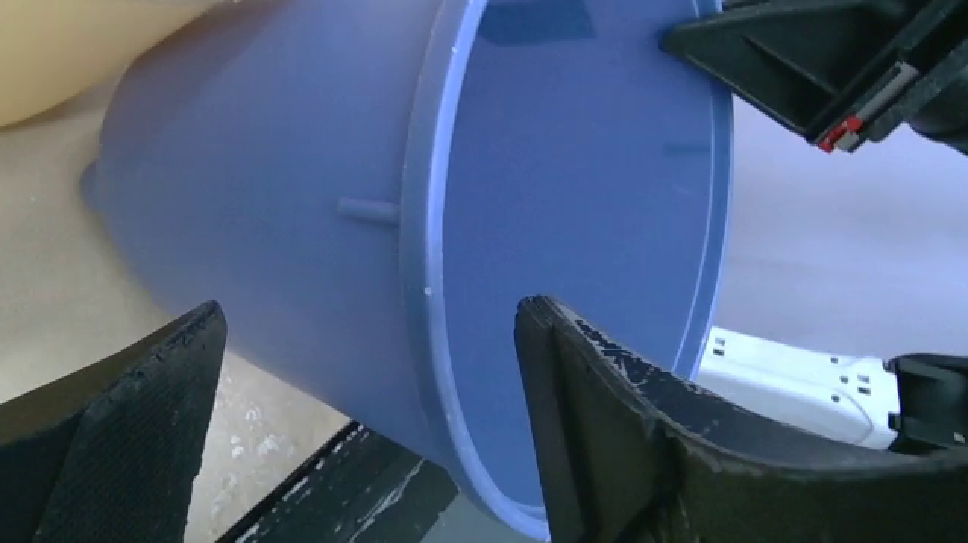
> What forward distance along the gripper's axis separates the fingertips from the bucket @ <418, 146>? Reply in plain English.
Estimated 0.035 m.
> lateral delta fingertips to the bucket @ <418, 146>
Reply in plain English.
About 0.008 m to the right, I think.
